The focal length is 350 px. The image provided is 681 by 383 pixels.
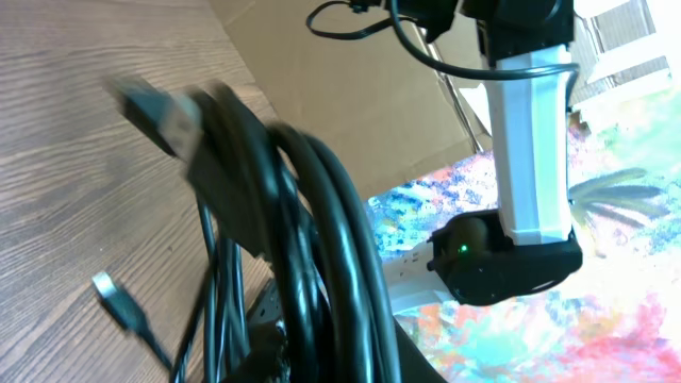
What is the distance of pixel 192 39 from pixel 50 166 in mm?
462

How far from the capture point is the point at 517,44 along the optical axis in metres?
0.253

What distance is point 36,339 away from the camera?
0.348 meters

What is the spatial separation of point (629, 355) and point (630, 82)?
0.822m

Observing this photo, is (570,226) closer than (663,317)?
Yes

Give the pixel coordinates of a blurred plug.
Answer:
(160, 112)

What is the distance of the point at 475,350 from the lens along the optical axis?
1.162 meters

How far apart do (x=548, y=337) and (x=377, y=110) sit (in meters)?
0.888

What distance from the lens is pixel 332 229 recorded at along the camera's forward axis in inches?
3.14

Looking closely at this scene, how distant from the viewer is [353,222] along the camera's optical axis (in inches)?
3.24

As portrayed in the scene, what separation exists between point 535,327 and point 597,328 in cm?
16.6

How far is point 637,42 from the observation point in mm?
721

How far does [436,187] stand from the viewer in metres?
0.967

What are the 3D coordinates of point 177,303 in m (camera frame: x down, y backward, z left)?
(0.160, -0.493, 0.236)

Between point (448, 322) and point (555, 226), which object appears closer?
point (555, 226)

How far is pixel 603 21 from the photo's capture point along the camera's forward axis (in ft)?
2.361

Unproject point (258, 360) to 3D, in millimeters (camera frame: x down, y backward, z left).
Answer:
(30, -61, 15)

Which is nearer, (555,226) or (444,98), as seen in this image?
(555,226)

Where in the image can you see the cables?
(318, 234)
